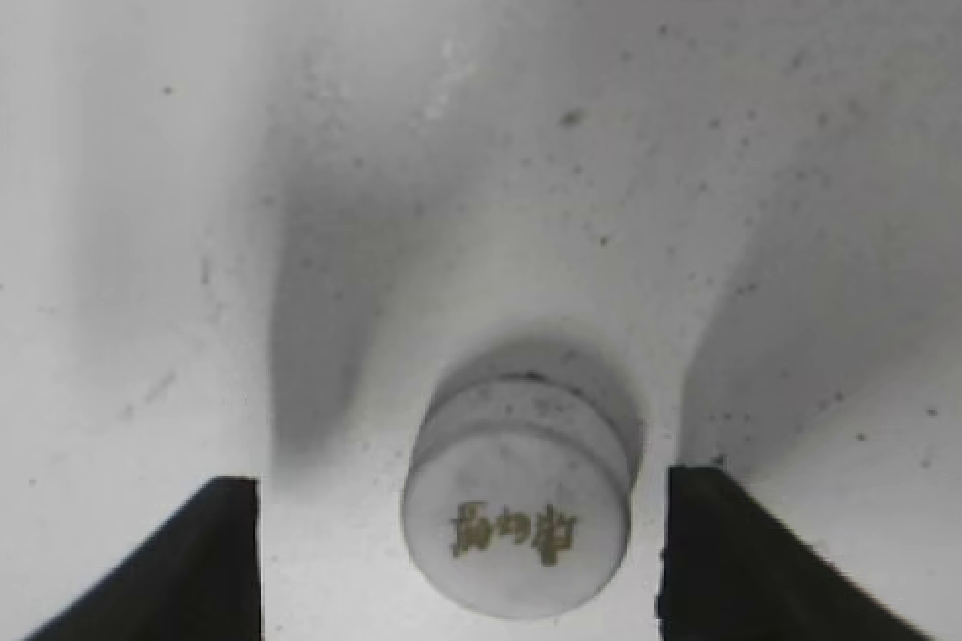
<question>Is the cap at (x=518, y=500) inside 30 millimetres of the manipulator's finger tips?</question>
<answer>Yes</answer>
